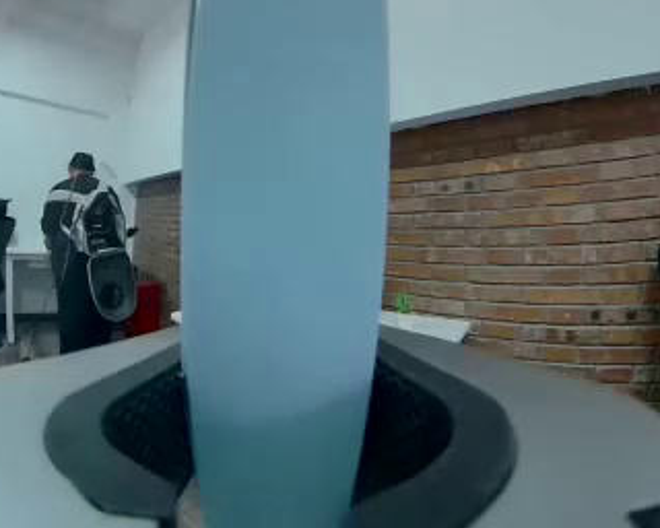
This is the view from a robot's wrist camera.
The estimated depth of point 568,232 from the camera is 34 in.
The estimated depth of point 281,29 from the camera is 2 in.
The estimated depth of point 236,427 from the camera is 3 in.
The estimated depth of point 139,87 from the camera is 98 in.
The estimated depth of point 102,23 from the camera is 85 in.
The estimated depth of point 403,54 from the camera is 37 in.
